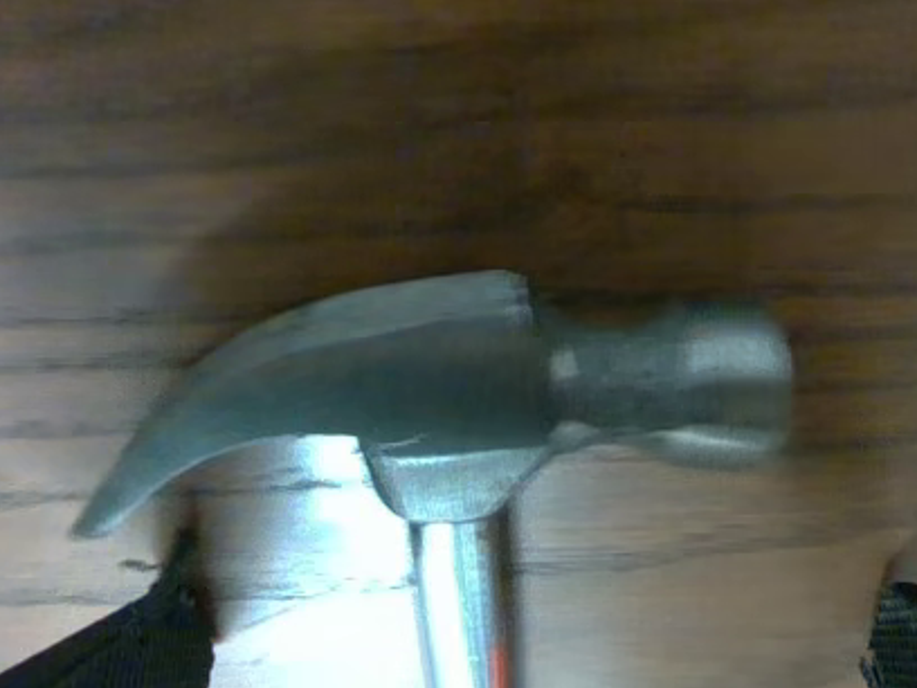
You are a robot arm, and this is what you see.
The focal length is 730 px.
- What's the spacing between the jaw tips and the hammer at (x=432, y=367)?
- Distance is 0.047 m.
